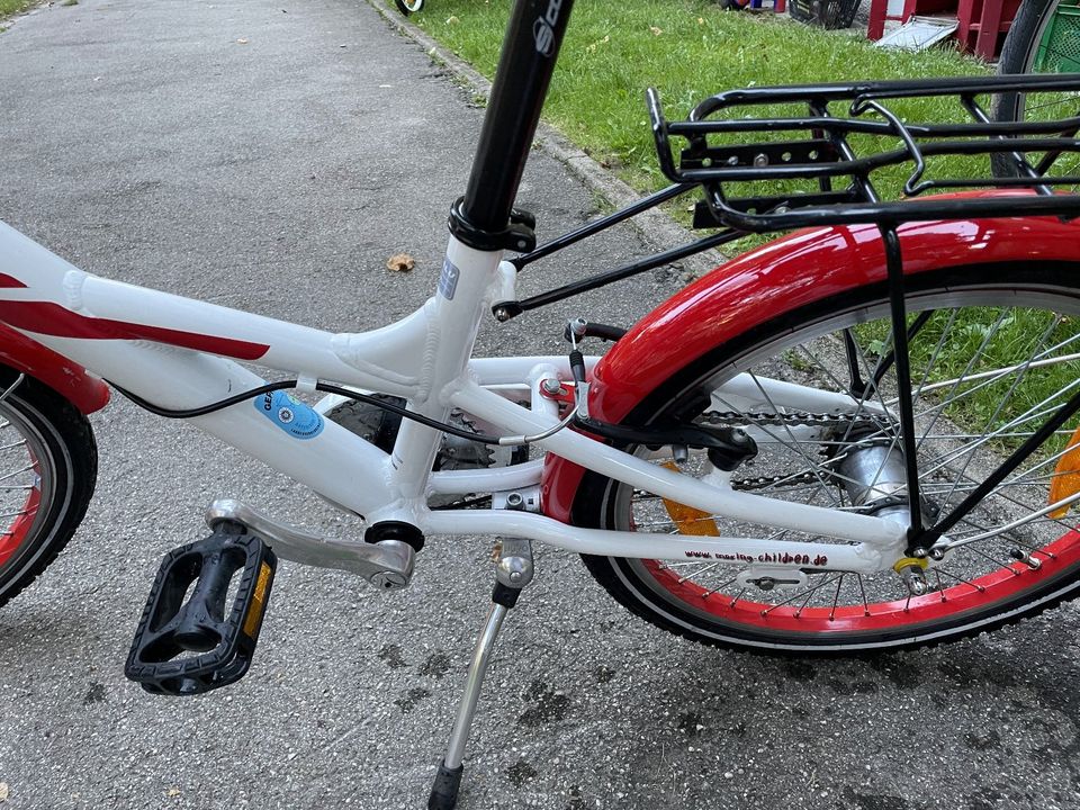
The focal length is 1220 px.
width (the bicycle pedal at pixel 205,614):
3.2 in.
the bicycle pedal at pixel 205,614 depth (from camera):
32.4 in.
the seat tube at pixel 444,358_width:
1.2 in.
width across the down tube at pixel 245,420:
2.0 in.
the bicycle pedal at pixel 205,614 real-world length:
5.0 in.
